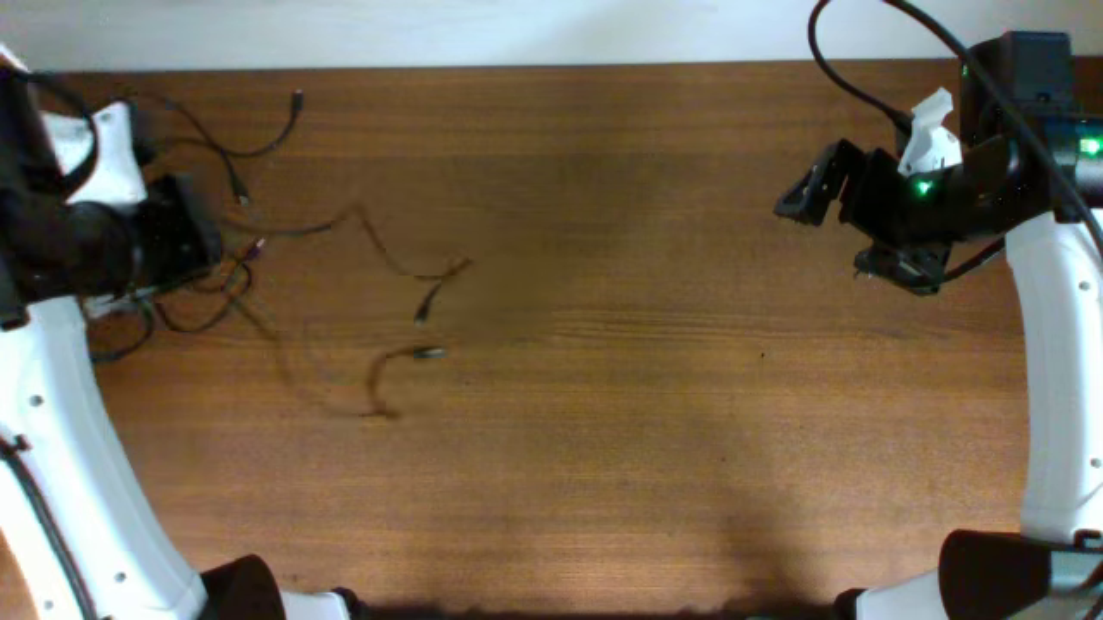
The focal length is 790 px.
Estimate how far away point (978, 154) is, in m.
0.479
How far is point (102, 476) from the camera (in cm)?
37.9
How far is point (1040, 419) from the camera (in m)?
0.442
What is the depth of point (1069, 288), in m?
0.422
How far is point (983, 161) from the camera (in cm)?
47.2
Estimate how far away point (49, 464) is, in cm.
36.4
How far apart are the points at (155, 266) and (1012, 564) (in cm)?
53.4
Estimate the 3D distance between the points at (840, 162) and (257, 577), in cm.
50.3
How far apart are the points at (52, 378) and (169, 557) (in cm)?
11.3
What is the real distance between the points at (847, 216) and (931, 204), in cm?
5.8
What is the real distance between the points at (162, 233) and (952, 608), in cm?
55.1
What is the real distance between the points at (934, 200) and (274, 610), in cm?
51.7
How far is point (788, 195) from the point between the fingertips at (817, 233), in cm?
5.6
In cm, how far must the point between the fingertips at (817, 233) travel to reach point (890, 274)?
7.0
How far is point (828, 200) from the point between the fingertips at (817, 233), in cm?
9.1
